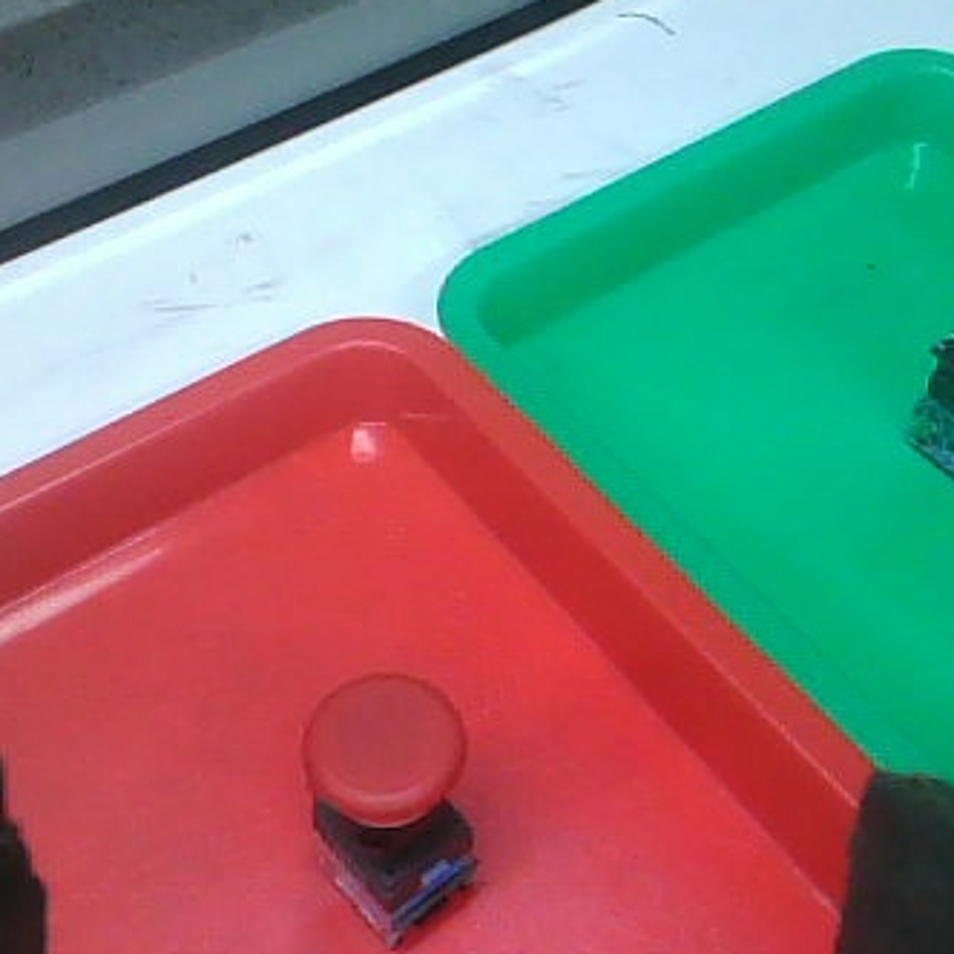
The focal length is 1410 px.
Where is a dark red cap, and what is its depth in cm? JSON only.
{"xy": [386, 742], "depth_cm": 32.0}
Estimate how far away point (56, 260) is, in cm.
54.5
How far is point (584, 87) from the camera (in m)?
0.61
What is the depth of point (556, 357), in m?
0.51
